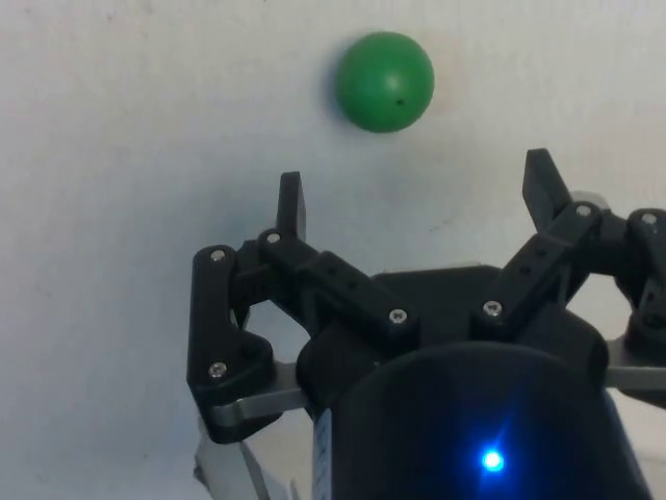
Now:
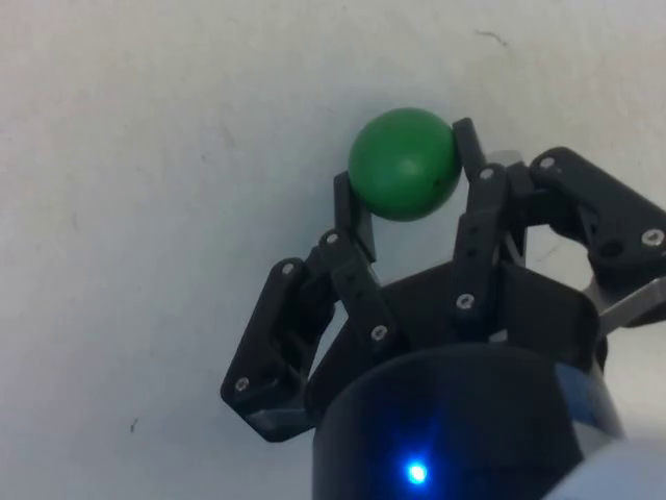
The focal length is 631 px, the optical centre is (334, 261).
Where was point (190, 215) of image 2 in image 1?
[75, 89]
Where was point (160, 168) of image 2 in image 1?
[53, 20]
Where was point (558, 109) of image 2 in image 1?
[485, 70]
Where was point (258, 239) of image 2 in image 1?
[149, 139]
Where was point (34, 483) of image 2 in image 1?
out of view
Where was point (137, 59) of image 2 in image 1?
out of view
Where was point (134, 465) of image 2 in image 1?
out of view
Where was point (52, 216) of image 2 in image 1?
out of view
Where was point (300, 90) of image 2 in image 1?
out of view
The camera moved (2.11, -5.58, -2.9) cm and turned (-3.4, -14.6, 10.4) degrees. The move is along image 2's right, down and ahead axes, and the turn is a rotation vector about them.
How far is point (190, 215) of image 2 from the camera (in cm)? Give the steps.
Same point in image 1: (75, 89)
Lens distortion: small
Without the rotation = (75, 89) rotated by (3.4, 14.6, -10.4) degrees = (217, 95)
Parallax in y = 95 - 215 = -120 px
Pixels from centre = 95 - 261 = -166 px
Depth = (focal length · move down - pixels from centre · move ahead) / parallax = (631 · (-5.58) - (-166) · (-2.9)) / (-120) = (-3520.98 - 481.4) / (-120) = -4002.38 / (-120) = 33.4 cm
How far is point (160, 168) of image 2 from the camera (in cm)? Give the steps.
Same point in image 1: (53, 20)
Lens distortion: small
Without the rotation = (53, 20) rotated by (3.4, 14.6, -10.4) degrees = (186, 36)
Parallax in y = 36 - 168 = -132 px
Pixels from centre = 36 - 261 = -225 px
Depth = (focal length · move down - pixels from centre · move ahead) / parallax = (631 · (-5.58) - (-225) · (-2.9)) / (-132) = (-3520.98 - 652.5) / (-132) = -4173.48 / (-132) = 31.6 cm
